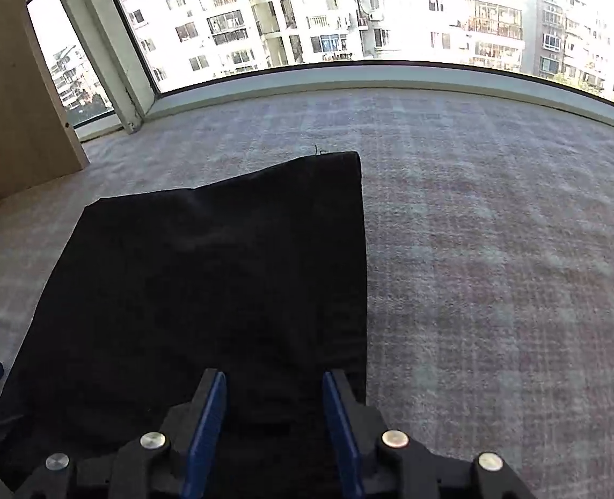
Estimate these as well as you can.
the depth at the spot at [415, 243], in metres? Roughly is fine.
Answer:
0.20
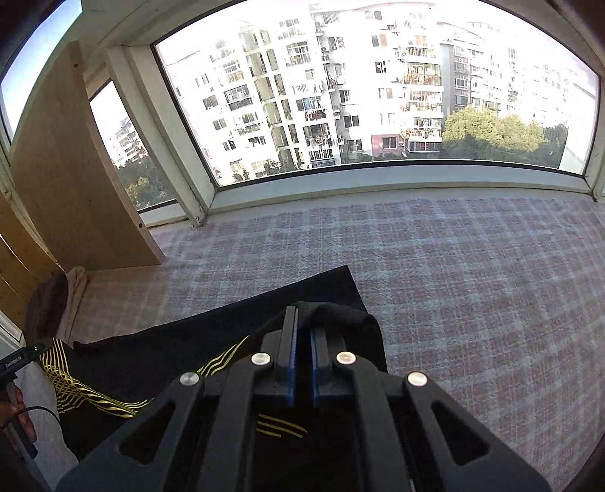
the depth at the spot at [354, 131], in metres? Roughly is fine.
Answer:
0.29
